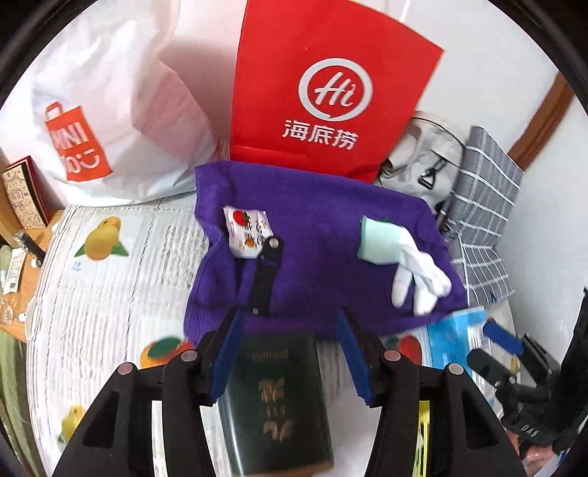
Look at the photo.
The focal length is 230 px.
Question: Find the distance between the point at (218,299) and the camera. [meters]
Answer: ~0.193 m.

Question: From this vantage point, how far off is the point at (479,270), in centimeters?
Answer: ~32.5 cm.

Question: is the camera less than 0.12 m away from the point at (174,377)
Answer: Yes.

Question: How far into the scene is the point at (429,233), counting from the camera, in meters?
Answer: ~0.315 m.

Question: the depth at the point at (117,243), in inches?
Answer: ~8.5 in.

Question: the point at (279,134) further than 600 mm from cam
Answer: No.

